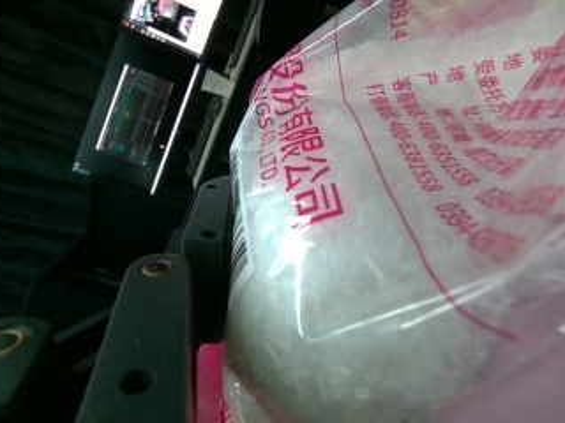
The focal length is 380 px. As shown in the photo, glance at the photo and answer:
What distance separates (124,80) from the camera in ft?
5.078

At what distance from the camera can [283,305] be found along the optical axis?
0.076 metres

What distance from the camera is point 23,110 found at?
71.36 inches

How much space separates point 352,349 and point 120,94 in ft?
5.612

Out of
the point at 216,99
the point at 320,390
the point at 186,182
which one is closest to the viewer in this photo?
the point at 320,390

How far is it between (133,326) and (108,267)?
194.8 centimetres

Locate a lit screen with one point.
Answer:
(135, 120)

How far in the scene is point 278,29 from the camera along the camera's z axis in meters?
1.047

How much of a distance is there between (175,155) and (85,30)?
827 mm

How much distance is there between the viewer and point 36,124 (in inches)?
72.17

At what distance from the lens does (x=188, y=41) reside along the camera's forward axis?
1.601 meters

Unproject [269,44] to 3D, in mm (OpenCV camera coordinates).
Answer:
(-37, -455, 1042)

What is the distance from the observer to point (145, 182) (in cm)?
162.8

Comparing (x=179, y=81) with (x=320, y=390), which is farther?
(x=179, y=81)

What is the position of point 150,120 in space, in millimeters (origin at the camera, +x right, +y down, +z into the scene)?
(-555, -384, 1589)

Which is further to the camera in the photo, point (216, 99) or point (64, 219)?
point (64, 219)

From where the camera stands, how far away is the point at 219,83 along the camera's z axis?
1.315 m

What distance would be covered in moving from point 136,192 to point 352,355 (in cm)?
172.9
